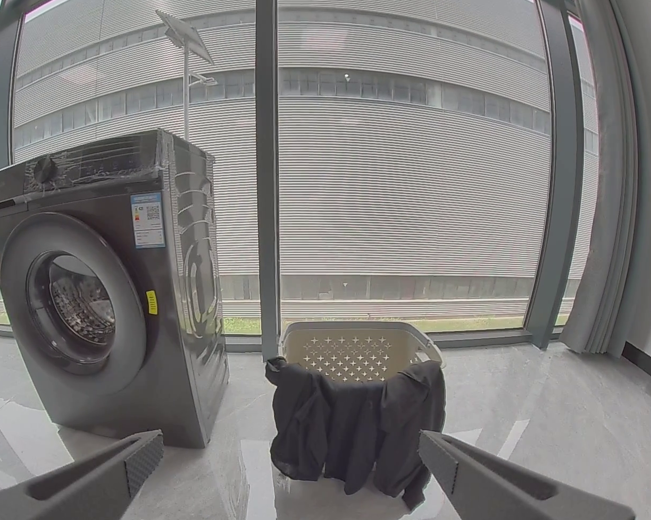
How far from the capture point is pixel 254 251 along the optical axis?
1.17 meters

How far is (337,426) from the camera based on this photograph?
51.6cm

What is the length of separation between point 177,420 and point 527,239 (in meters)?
1.75

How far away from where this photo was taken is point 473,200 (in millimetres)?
1257

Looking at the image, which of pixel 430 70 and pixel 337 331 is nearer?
pixel 337 331

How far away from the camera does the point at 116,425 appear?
0.57 meters

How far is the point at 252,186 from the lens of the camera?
3.626 ft

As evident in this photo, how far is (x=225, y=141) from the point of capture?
3.478 feet

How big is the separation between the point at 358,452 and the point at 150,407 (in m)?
0.54

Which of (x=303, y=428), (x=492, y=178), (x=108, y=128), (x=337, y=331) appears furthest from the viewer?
(x=492, y=178)

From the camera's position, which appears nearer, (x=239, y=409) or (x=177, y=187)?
(x=177, y=187)

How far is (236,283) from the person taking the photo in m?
1.19

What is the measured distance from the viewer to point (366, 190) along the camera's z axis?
3.890 ft

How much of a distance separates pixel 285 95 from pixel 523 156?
1169 millimetres

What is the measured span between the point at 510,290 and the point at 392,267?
0.74 metres

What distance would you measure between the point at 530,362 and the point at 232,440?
1416 mm

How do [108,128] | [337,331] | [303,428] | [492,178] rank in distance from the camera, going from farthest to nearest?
[492,178] → [108,128] → [337,331] → [303,428]

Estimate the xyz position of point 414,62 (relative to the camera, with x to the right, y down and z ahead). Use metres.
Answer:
(0.403, -0.861, 1.075)

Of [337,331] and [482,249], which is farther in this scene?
[482,249]

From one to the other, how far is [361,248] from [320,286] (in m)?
0.25

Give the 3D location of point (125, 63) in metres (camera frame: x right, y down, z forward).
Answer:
(-0.851, -0.932, 0.916)

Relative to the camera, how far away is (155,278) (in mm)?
503

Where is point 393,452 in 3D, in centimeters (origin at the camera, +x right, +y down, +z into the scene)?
(15.9, 40.4, 50.4)
